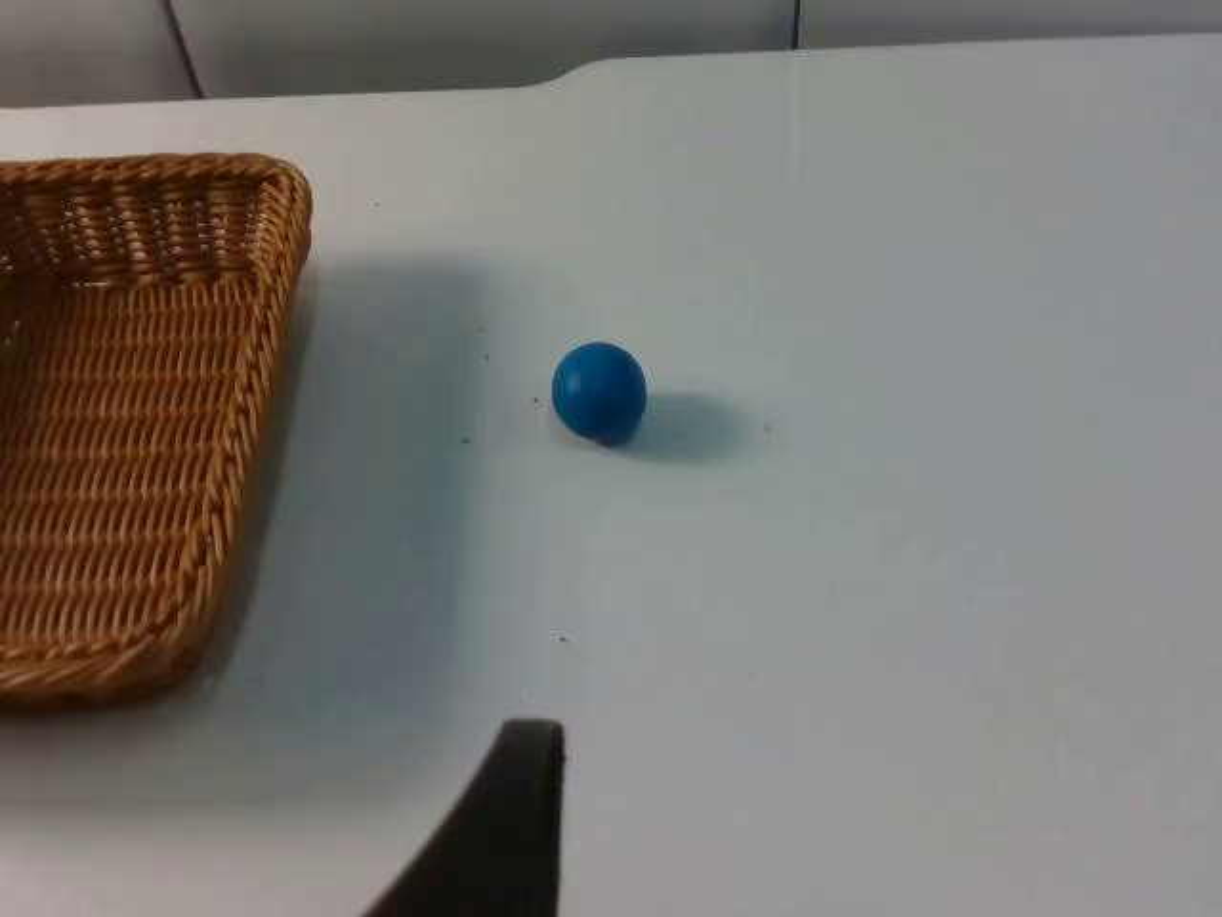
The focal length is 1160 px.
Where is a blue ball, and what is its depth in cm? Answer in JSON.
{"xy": [600, 396], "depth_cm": 48.9}
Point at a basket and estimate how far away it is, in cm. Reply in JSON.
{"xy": [149, 268], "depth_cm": 59.6}
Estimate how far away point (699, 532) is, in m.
0.489
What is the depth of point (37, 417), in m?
0.548
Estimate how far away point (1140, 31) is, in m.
0.743
